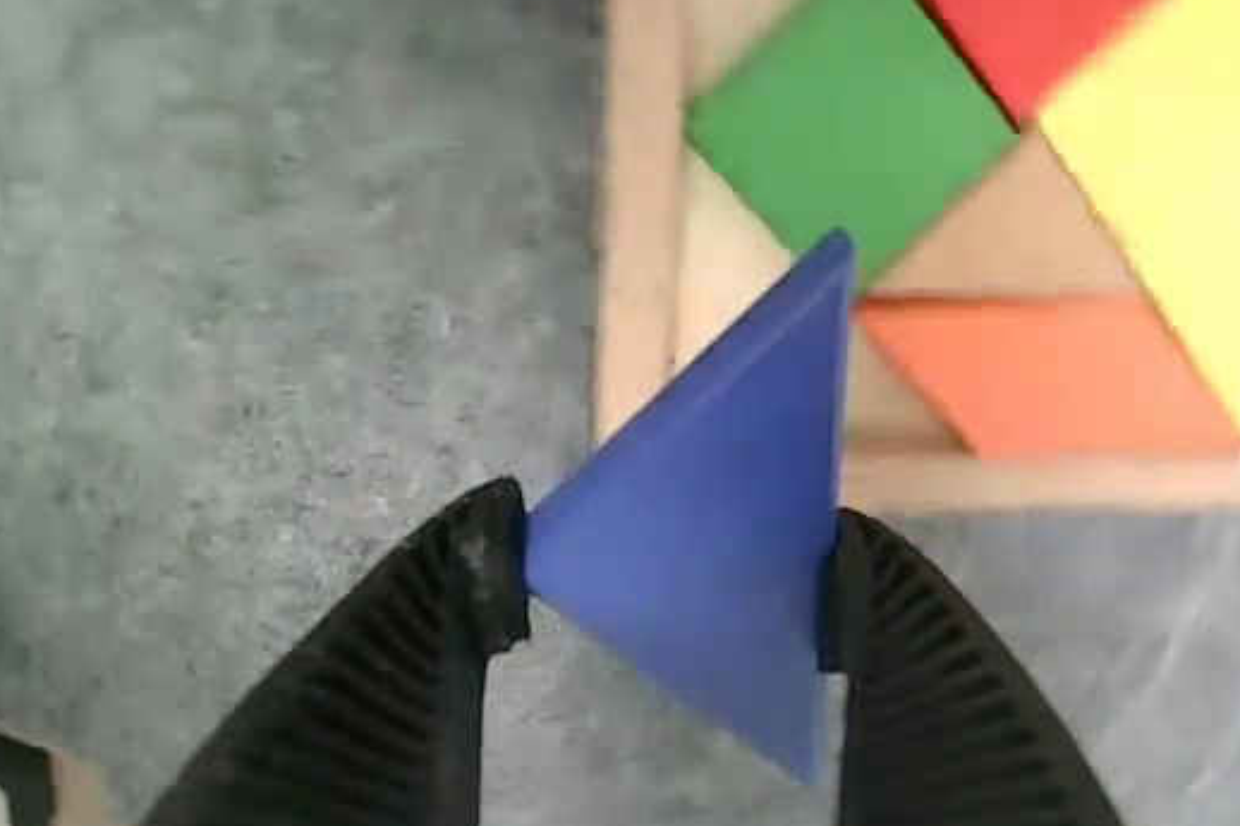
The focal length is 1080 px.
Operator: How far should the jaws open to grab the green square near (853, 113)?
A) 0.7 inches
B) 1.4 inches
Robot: B
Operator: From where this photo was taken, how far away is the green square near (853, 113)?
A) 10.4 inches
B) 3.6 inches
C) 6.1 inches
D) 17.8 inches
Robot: C
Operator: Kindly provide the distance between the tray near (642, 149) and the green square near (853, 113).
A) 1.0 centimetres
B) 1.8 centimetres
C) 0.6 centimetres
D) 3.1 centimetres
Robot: D
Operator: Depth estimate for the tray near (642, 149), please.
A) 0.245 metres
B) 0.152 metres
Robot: B
